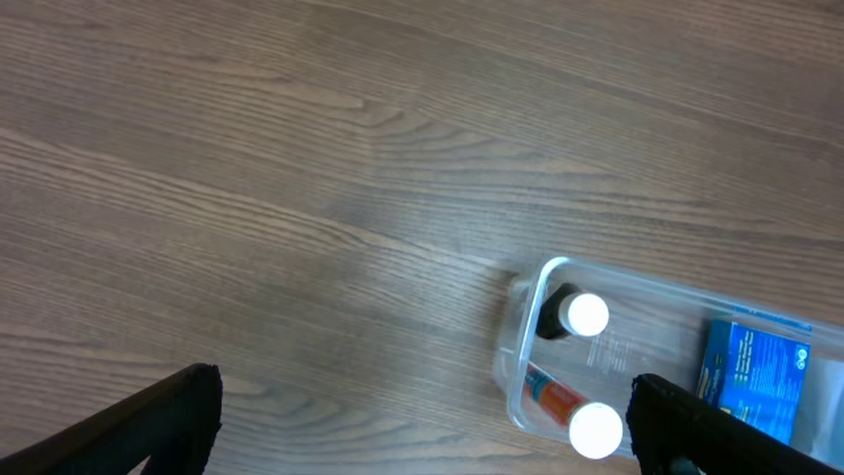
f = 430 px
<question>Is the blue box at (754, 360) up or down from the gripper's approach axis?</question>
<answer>Down.</answer>
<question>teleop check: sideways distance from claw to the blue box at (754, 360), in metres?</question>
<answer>Right by 0.304 m.</answer>
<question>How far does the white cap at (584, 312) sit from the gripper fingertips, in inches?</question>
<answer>9.3 in.</answer>
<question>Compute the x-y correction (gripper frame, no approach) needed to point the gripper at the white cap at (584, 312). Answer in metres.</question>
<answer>Right by 0.114 m, down by 0.107 m.</answer>
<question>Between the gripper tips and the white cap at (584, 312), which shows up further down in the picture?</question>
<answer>The gripper tips.</answer>
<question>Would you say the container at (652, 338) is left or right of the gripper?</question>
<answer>Right.</answer>
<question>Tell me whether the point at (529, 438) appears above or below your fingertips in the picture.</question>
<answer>Below.</answer>
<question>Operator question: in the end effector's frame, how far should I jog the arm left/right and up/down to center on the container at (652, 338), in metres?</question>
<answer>Right by 0.226 m, down by 0.203 m.</answer>
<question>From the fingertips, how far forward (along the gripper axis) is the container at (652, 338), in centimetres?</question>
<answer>26.6 cm.</answer>
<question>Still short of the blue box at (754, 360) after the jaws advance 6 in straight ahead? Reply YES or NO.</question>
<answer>YES.</answer>
